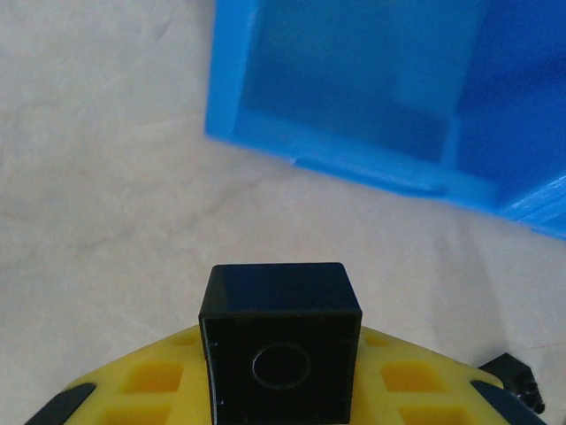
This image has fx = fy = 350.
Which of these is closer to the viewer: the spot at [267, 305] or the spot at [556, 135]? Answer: spot at [267, 305]
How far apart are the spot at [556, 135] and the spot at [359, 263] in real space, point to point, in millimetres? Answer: 118
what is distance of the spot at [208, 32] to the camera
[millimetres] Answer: 191
